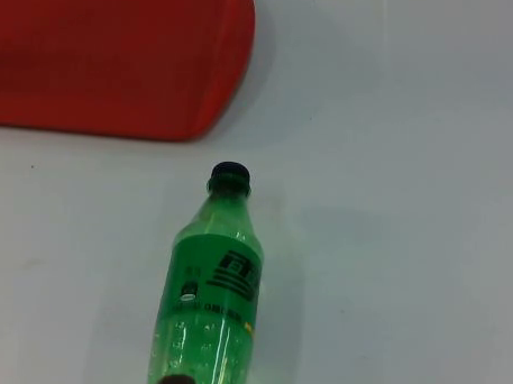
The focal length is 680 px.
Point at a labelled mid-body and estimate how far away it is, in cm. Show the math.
Location: (220, 271)
Endpoints: (156, 316), (254, 326)
Size in the image = √((254 − 156)² + (326 − 316)²) = 99 px
True size ≈ 5.9 cm
Distance = focal length × true size / size in the image = 680 × 5.9 / 99 = 40.5 cm
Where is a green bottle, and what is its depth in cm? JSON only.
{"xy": [212, 317], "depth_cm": 39.0}
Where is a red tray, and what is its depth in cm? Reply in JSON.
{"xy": [118, 57], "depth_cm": 64.2}
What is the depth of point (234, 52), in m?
0.63
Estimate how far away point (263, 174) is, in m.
0.55
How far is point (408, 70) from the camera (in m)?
0.63
